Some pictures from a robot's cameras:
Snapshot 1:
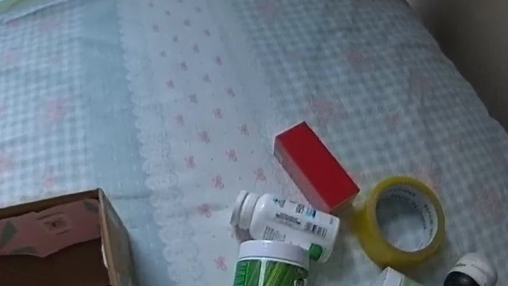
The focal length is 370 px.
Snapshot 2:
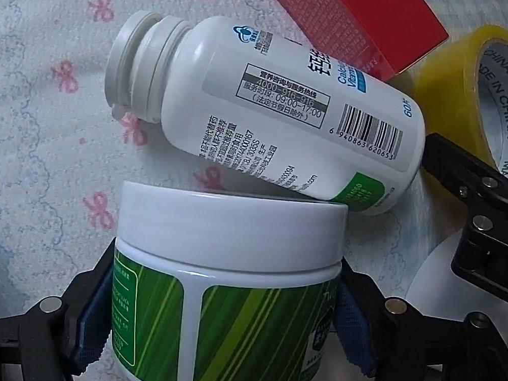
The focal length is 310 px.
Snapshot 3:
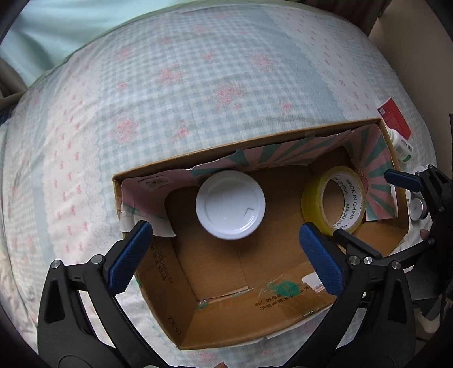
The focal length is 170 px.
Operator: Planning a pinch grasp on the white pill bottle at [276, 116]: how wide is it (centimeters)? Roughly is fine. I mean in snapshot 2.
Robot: To fit around the white pill bottle at [276, 116], the fingers should spread 4 centimeters.
